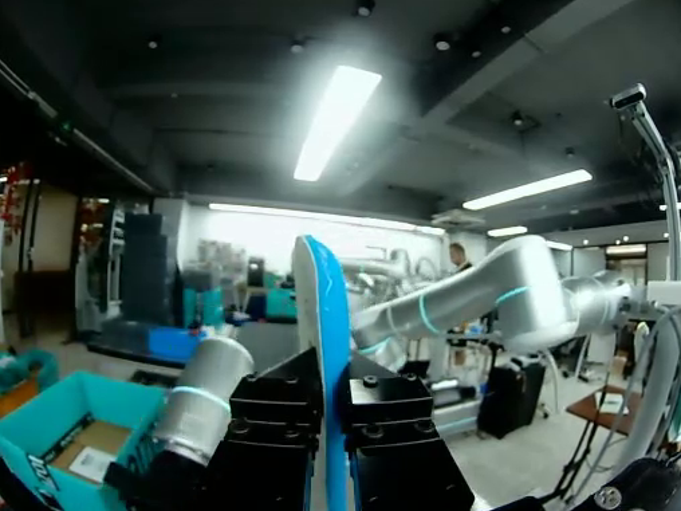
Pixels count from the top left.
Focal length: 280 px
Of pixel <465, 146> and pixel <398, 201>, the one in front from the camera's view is pixel <465, 146>.
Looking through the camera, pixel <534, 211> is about 4.64 m away.
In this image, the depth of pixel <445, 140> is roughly 3.14 m.
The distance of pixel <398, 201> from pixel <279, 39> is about 3.83 m.
